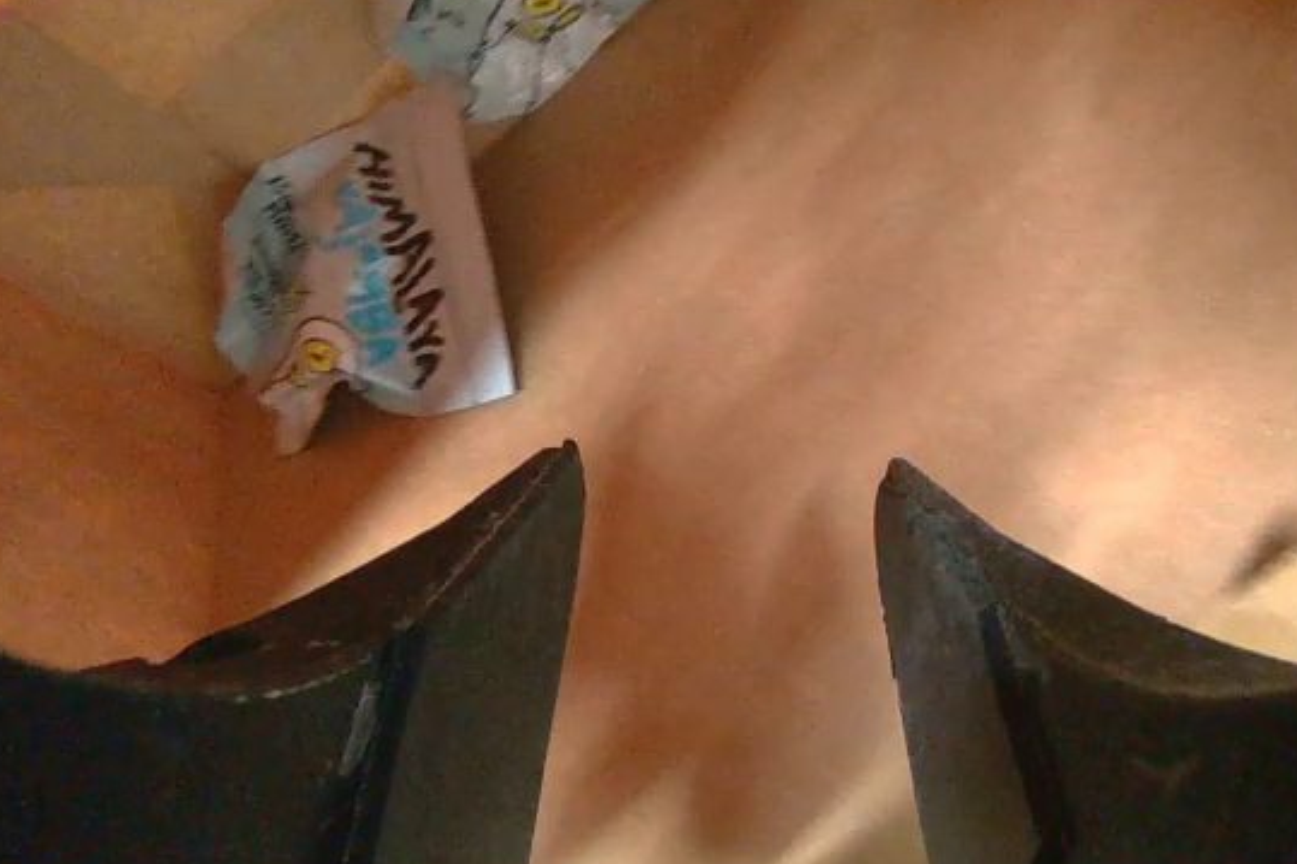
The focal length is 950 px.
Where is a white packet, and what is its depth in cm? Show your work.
Pixel: (359, 285)
Edges: (316, 141), (386, 407)
Span in pixels = √((386 - 316)² + (407 - 141)²) = 275 px
Real span ≈ 8.1 cm
Depth = focal length · real span / span in pixels = 950 · 8.1 / 275 = 28.0 cm
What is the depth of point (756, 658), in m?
0.195
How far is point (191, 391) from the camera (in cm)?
29.6
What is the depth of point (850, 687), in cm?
18.3
